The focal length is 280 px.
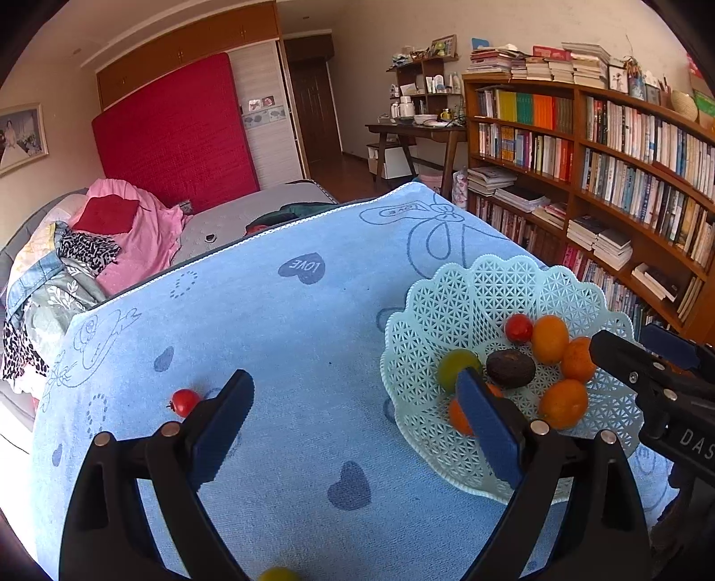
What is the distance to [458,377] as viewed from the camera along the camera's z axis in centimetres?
11.0

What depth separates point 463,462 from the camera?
125mm

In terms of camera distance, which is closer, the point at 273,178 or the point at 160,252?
the point at 160,252

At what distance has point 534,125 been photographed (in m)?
1.027

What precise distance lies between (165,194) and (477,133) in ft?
9.873

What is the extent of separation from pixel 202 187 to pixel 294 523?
10.223 feet

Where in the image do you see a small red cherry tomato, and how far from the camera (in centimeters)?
(184,401), 20.1 centimeters

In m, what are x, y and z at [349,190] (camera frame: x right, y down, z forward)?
(-0.062, -1.168, 2.921)

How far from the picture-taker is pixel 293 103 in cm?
269.2

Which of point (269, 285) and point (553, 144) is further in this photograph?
point (553, 144)

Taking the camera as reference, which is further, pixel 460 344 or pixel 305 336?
pixel 305 336

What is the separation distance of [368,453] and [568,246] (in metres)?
1.482

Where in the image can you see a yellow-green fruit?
(278, 574)

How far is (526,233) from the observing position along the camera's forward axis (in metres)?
1.390

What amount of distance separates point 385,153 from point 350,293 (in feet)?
8.830

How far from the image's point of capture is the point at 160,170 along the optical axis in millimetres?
2193

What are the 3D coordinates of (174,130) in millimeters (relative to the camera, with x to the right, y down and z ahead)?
(-1905, -1734, 2043)

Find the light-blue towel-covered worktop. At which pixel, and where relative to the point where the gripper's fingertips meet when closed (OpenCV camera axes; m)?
(291,322), offset (-0.068, -0.006, 0.160)

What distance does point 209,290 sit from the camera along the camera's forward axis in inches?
14.20

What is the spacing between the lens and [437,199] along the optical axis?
1.566ft
